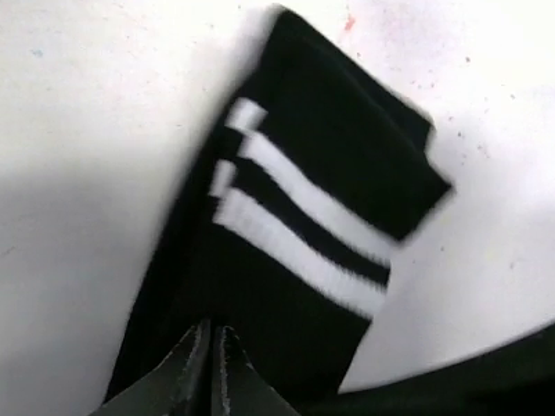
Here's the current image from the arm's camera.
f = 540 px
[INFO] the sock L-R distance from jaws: Right by 3.0cm.
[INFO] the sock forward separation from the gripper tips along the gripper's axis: 5.5cm.
